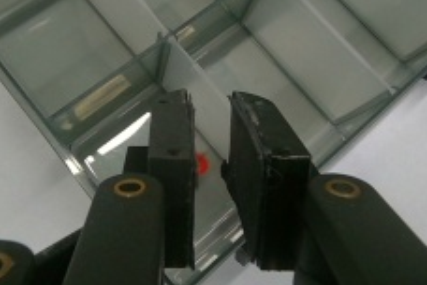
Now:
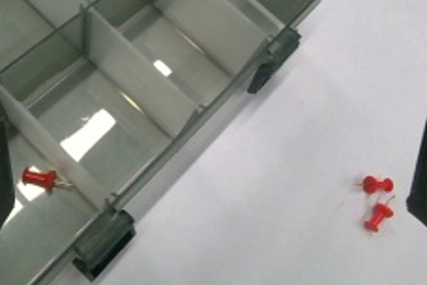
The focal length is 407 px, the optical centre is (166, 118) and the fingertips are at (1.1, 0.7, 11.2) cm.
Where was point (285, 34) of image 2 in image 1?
out of view
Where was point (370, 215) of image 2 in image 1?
out of view
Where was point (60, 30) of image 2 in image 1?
out of view
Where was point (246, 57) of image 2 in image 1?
out of view
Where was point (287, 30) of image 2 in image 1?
out of view
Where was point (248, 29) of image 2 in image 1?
out of view
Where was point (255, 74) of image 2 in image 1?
out of view
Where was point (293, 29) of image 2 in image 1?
out of view
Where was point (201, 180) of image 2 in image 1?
[360, 170]
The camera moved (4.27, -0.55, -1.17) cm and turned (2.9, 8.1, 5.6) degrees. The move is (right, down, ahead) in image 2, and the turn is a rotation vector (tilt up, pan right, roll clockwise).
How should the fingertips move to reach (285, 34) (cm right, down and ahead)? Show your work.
Same point in image 1: out of view, so can't triangulate
Estimated depth ~ 18.3 cm
Right of the camera = (x - centre x) * depth / focal length = (285 - 166) * 18.3 / 407 = 5.4 cm
Down from the camera = (y - centre y) * depth / focal length = (34 - 118) * 18.3 / 407 = -3.8 cm
From the fingertips = (right, down, depth) - fingertips = (5.4, -3.8, 18.3) - (1.1, 0.7, 11.2) = (4.3, -4.5, 7.1) cm
Is that point where the fingertips would close? no
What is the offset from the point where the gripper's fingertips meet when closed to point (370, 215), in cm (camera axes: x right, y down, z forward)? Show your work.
Same point in image 1: out of view, so can't triangulate
Estimated depth ~ 20.5 cm
Right of the camera = (x - centre x) * depth / focal length = (370 - 166) * 20.5 / 407 = 10.3 cm
Down from the camera = (y - centre y) * depth / focal length = (215 - 118) * 20.5 / 407 = 4.9 cm
From the fingertips = (right, down, depth) - fingertips = (10.3, 4.9, 20.5) - (1.1, 0.7, 11.2) = (9.2, 4.2, 9.3) cm
Is that point where the fingertips would close? no
